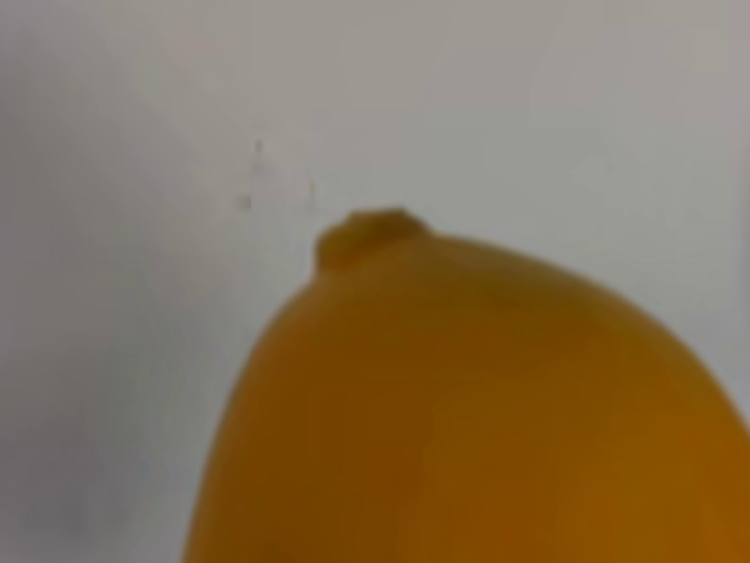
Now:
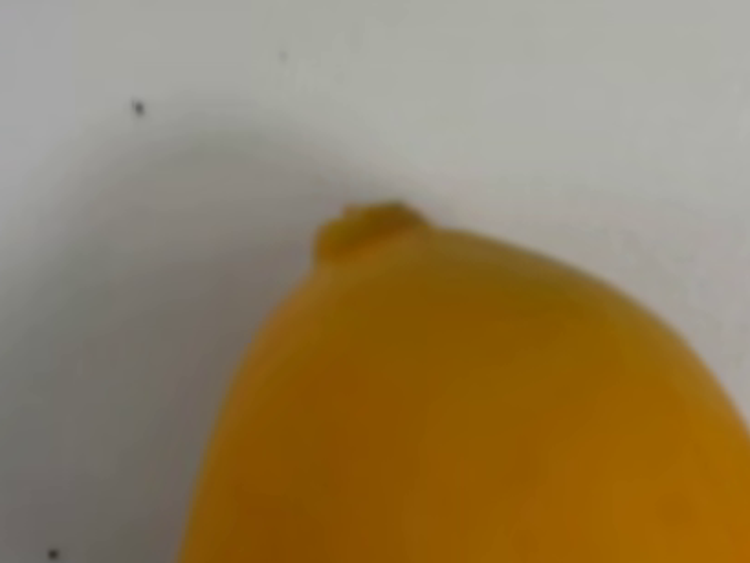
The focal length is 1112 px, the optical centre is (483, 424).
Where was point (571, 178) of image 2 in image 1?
[555, 16]
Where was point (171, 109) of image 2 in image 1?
out of view
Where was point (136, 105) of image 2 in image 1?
out of view
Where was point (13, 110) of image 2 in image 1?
out of view
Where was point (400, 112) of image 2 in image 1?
out of view
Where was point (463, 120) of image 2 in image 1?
out of view
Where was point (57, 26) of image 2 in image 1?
out of view
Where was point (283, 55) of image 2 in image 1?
out of view
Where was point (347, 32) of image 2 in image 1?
out of view
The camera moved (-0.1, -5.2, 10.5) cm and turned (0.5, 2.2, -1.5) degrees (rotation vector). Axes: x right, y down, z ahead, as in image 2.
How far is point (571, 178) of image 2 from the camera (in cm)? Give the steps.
Same point in image 1: (555, 16)
Lens distortion: small
Without the rotation = (555, 16) rotated by (-0.5, -2.2, 1.5) degrees = (523, 29)
Disparity in y = 29 - 178 = -149 px
Pixels from centre = 29 - 424 = -395 px
Depth = (focal length * move down - pixels from centre * move ahead) / disparity = (1112 * (-5.2) - (-395) * 10.5) / (-149) = (-5782.4 - (-4147.5)) / (-149) = -1634.9 / (-149) = 11.0 cm
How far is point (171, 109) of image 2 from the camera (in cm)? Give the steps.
Same point in image 1: out of view, so can't triangulate
Depth by eye: about 10.9 cm
